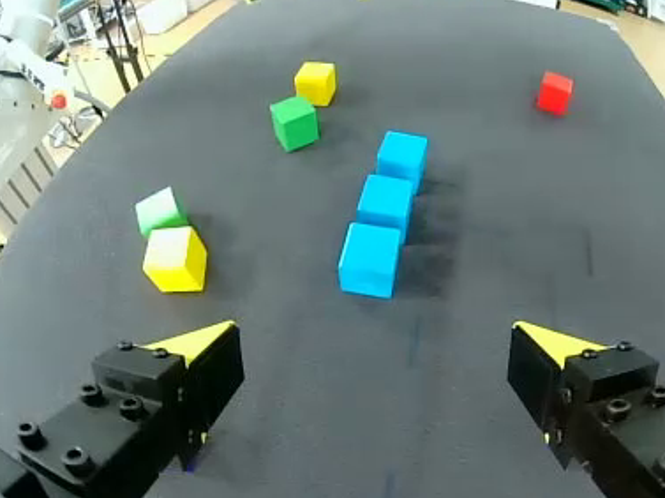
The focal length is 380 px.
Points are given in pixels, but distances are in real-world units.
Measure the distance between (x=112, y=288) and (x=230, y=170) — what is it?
0.13 metres

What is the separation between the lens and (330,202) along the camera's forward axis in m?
0.26

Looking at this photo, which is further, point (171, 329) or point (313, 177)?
point (313, 177)

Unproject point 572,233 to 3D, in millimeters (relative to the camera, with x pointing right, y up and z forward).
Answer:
(169, 6, 226)

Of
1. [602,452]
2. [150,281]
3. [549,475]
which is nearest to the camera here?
[602,452]

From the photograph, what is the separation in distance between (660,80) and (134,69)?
3.14 m

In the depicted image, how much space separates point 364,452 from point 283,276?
0.380 feet

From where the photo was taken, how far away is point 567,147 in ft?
0.90

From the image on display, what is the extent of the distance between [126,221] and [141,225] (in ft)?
0.20

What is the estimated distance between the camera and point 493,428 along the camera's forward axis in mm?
167

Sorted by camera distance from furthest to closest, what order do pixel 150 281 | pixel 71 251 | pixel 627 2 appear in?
pixel 627 2 > pixel 71 251 > pixel 150 281

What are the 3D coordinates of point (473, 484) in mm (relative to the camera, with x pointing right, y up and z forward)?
(64, -123, 152)

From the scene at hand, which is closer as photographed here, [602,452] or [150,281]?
[602,452]

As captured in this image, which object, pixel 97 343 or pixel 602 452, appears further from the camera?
pixel 97 343

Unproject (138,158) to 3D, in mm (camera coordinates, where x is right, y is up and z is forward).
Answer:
(-187, 78, 314)

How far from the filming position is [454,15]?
446mm

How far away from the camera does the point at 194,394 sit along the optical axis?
8.2cm

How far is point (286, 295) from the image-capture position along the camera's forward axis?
225 mm

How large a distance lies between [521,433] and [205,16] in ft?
10.65

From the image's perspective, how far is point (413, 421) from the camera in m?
0.18

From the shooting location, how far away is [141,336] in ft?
0.70

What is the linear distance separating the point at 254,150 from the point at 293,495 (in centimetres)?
25.4

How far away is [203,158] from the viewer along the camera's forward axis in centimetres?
30.2
